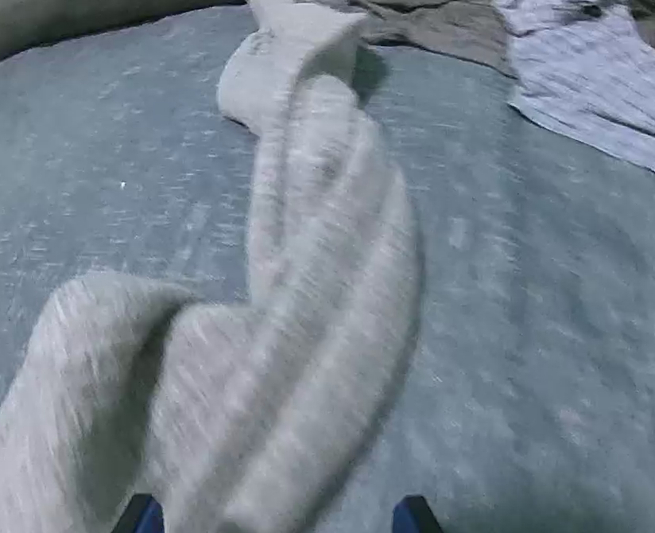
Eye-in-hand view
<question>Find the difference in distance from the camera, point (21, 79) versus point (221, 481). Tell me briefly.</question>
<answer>About 32.6 cm.</answer>
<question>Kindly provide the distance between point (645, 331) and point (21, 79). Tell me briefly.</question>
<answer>approx 64.4 cm</answer>
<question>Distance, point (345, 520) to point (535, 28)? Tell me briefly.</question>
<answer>About 37.9 cm.</answer>
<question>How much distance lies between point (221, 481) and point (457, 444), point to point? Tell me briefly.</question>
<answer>That's roughly 8.9 cm.</answer>
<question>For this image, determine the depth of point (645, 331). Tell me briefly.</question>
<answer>Estimated at 19.2 cm.</answer>
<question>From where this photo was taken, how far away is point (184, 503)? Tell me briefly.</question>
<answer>15.4 cm.</answer>
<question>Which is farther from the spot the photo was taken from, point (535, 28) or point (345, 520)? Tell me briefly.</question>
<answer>Point (535, 28), I'd say.</answer>
